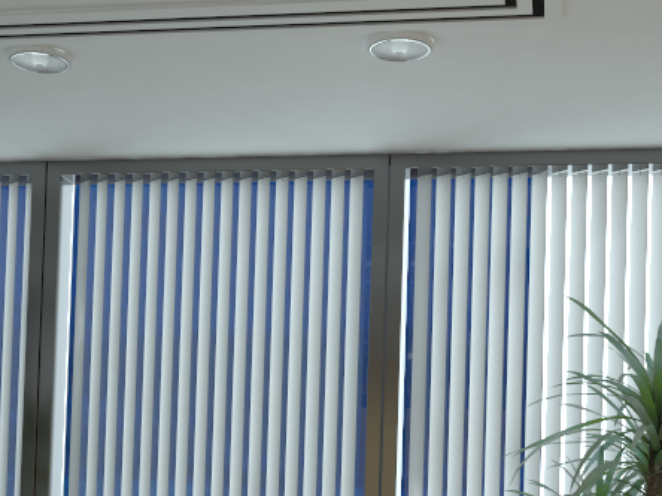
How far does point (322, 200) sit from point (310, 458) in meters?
1.11

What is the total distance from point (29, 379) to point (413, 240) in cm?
178

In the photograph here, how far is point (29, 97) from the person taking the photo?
16.6 feet

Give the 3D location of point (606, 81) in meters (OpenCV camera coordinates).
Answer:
(0.95, -0.56, 4.73)

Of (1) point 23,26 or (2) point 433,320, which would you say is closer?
(1) point 23,26

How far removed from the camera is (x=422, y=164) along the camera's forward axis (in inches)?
222

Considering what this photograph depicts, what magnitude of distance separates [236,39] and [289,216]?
4.95ft

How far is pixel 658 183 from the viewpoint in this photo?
18.3 ft

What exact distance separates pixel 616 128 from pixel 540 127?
0.96ft

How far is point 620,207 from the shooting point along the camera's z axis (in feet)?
18.2

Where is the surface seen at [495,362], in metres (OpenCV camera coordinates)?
(0.69, 0.48, 5.51)

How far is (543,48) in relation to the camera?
4442mm

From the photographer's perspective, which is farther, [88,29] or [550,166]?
[550,166]

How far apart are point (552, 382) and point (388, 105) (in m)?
1.35

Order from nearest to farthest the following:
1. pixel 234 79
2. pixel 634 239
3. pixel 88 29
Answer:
pixel 88 29 < pixel 234 79 < pixel 634 239

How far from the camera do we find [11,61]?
4.62 m

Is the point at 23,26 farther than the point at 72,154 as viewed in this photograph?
No

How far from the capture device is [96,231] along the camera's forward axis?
5.95 metres

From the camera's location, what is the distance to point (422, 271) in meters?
5.64

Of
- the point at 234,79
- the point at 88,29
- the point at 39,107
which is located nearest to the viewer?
the point at 88,29

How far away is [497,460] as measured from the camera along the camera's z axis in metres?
5.41

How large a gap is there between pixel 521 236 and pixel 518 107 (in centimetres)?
74

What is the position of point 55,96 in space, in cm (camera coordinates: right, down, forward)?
(-102, -55, 504)
